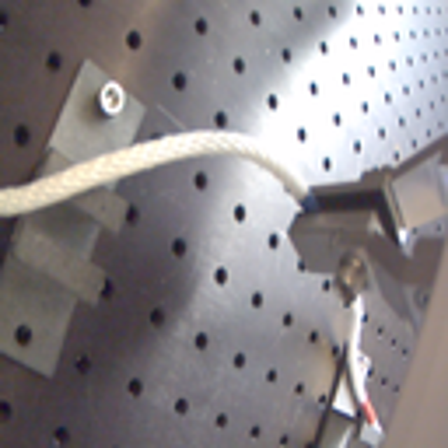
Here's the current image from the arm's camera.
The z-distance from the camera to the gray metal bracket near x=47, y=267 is 96 mm.
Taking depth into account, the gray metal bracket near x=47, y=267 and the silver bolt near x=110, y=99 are 55 mm apart.
